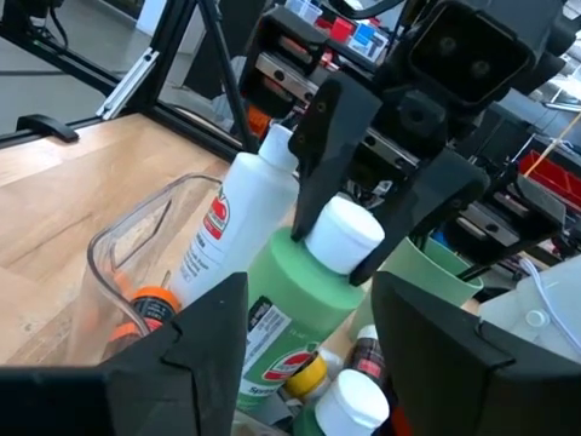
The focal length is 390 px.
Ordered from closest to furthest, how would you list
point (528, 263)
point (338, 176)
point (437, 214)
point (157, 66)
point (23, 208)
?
point (338, 176)
point (437, 214)
point (23, 208)
point (528, 263)
point (157, 66)

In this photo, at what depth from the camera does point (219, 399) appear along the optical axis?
74mm

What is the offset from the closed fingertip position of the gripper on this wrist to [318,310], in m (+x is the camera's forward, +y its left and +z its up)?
(0.049, -0.006, -0.018)

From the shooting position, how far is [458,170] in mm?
196

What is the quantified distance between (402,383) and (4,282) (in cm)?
26.4

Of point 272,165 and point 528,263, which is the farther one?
point 528,263

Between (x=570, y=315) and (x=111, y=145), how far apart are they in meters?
0.554

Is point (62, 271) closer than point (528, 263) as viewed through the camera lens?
Yes

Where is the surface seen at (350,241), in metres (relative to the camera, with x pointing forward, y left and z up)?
(0.155, -0.023, -0.009)

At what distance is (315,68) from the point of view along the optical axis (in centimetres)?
21.0

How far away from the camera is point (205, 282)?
262 millimetres

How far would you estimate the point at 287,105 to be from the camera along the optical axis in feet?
0.728

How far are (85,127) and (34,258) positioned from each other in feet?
0.937

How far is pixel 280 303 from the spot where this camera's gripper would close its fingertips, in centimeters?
5.3

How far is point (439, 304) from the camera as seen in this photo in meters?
0.085

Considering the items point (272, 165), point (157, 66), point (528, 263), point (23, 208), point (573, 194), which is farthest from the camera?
point (573, 194)

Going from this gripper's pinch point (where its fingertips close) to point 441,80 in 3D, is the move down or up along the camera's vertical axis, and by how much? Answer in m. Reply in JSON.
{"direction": "up", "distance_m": 0.086}

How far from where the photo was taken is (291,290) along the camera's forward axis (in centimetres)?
15.6

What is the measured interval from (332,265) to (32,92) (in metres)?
2.959

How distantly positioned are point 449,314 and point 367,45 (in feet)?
7.168

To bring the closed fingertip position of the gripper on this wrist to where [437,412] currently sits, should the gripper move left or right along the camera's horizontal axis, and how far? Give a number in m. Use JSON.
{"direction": "right", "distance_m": 0.022}

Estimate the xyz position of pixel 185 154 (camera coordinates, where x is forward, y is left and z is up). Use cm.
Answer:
(61.0, 16.5, 9.9)

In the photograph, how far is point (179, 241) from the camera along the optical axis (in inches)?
15.41

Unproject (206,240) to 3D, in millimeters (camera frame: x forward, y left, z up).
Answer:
(259, 56, -15)

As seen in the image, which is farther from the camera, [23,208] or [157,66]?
[157,66]

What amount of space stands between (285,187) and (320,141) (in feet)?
0.204

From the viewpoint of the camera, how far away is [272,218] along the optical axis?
255 mm
